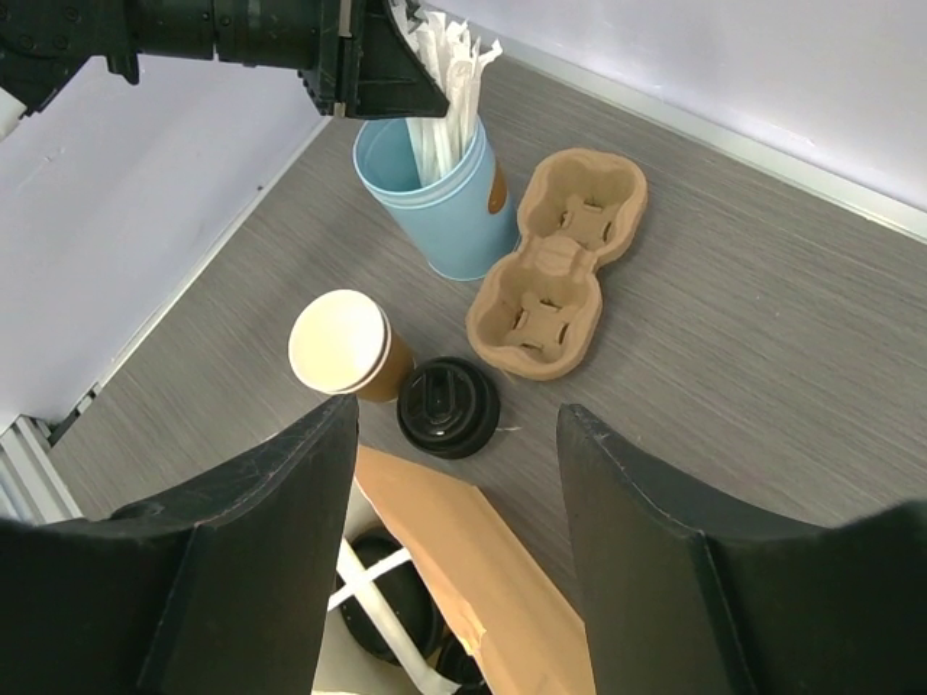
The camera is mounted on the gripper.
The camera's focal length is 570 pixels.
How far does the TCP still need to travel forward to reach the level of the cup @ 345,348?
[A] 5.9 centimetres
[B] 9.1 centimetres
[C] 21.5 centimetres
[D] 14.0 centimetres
C
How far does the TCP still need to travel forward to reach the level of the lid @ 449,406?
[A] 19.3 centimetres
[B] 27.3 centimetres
A
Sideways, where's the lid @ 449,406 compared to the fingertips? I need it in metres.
left 0.012 metres
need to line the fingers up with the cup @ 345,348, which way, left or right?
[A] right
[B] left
B
